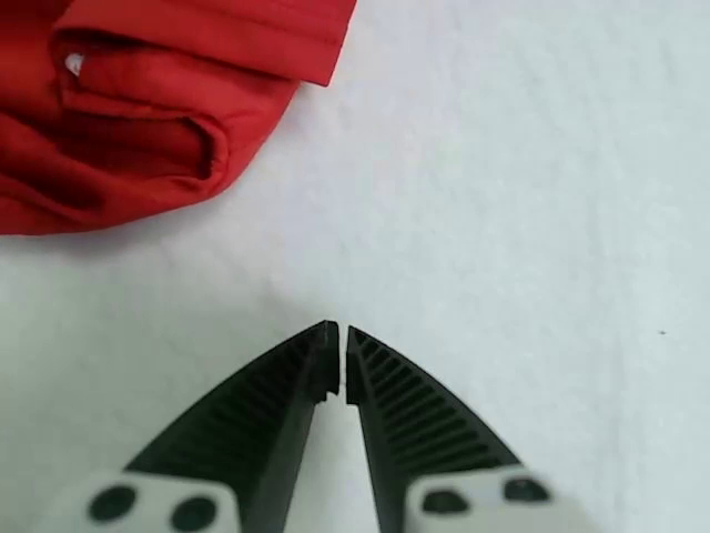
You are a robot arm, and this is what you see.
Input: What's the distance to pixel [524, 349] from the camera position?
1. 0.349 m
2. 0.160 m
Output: 2. 0.160 m
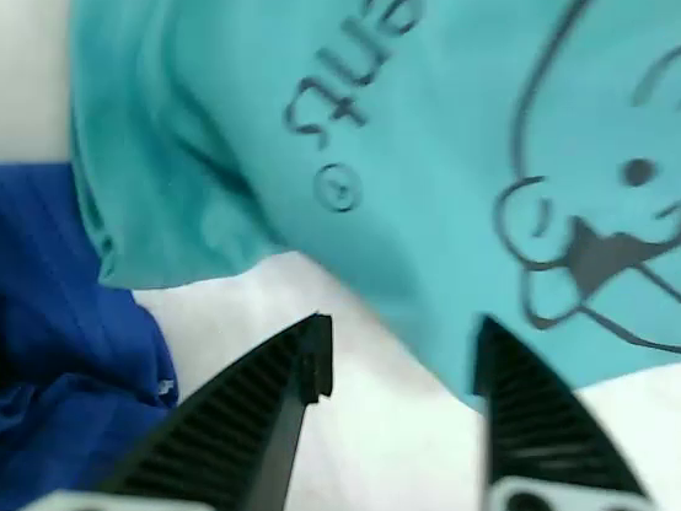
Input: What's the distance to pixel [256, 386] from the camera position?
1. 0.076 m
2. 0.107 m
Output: 2. 0.107 m
